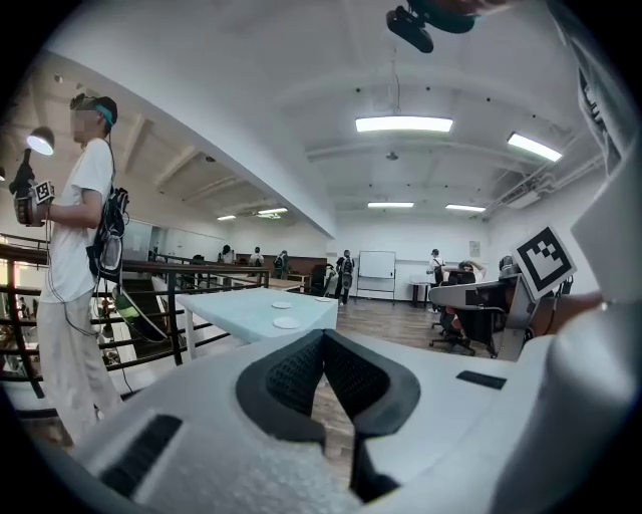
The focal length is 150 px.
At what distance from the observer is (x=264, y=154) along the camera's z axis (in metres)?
1.79

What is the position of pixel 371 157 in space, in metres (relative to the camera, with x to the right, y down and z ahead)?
(1.117, -2.099, 2.847)

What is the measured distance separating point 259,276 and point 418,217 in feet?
17.21

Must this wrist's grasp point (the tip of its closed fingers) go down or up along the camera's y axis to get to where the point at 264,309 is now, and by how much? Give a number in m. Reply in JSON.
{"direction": "down", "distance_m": 0.330}

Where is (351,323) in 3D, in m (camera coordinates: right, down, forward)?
(0.623, 1.381, 2.790)

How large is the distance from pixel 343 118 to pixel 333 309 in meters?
2.93

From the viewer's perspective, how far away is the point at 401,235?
4.75 m

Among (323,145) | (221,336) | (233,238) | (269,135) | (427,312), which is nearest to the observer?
(221,336)

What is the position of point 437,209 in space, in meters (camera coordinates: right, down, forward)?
(3.983, -1.512, 4.237)

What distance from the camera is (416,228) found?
4.62 meters

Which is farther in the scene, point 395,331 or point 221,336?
point 395,331

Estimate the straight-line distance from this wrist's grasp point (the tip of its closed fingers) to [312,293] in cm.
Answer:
538.3

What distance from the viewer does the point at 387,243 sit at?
15.973 ft

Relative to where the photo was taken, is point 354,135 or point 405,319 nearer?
point 354,135

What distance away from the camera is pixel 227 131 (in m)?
1.18

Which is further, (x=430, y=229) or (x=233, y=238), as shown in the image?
(x=233, y=238)

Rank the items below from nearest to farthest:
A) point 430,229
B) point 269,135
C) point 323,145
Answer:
point 269,135
point 323,145
point 430,229

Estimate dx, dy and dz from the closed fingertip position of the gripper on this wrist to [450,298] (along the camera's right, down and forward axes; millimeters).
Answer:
(162, 5, 46)

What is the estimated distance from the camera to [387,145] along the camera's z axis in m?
2.35

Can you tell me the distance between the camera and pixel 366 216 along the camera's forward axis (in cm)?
518.0

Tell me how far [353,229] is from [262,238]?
389.2 centimetres

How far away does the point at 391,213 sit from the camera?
193.82 inches

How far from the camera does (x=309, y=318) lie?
888 mm

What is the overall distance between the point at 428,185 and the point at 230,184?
5.74 metres

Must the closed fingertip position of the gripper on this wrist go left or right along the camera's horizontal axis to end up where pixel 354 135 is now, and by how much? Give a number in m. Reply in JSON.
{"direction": "right", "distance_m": 0.651}

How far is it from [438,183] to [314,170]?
329.8 cm

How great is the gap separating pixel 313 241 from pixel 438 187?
4.51m
